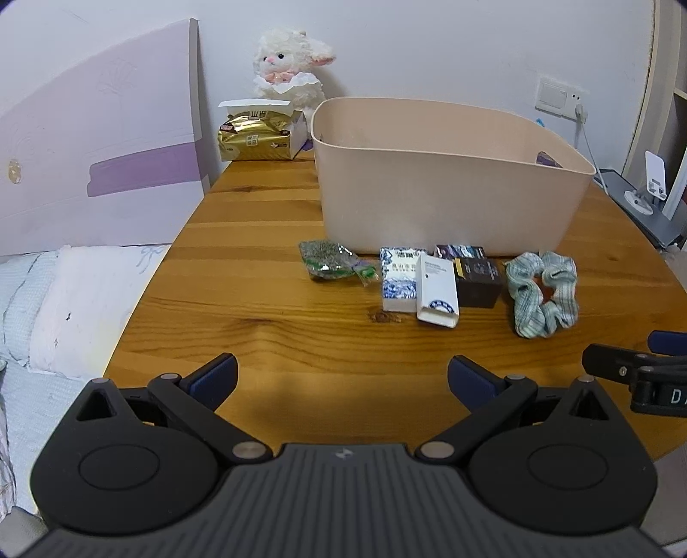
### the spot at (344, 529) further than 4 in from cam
no

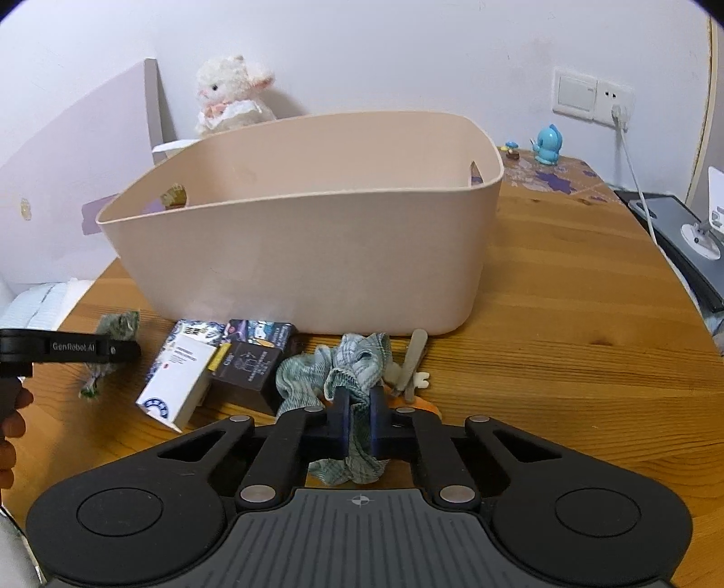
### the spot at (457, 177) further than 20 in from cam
no

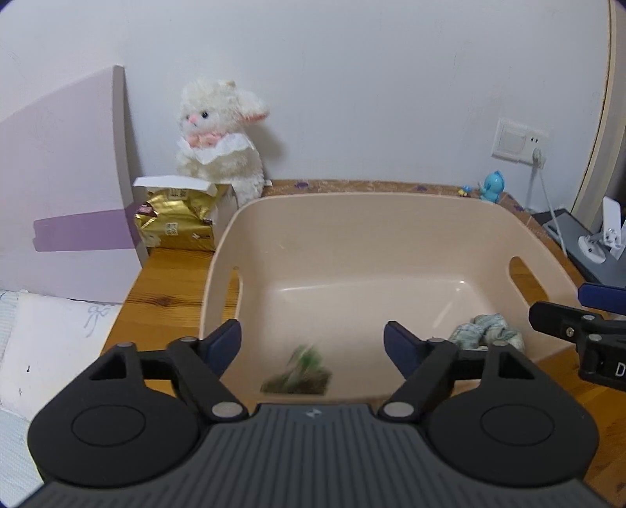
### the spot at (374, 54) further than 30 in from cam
no

